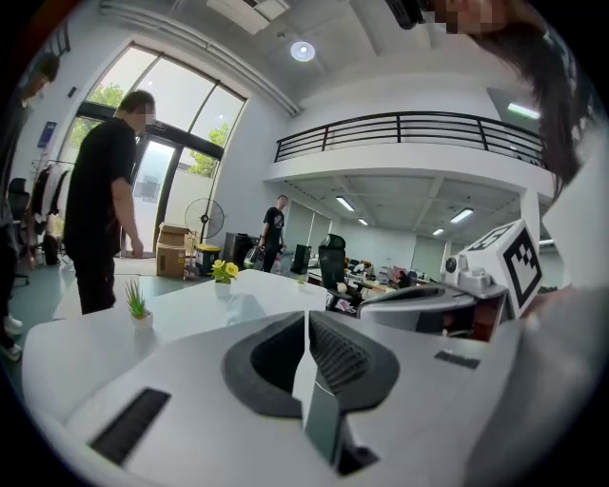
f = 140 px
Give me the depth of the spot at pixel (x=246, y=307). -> 0.43 m
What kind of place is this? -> It is a bright indoor office or workshop with tall windows and a railed upper level.
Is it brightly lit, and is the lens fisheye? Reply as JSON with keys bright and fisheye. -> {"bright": true, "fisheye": true}
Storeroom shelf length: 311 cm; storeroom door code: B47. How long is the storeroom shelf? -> The storeroom shelf is 311 cm long.
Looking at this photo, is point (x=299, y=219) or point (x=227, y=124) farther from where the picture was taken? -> point (x=299, y=219)
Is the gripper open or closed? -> Closed or nearly closed
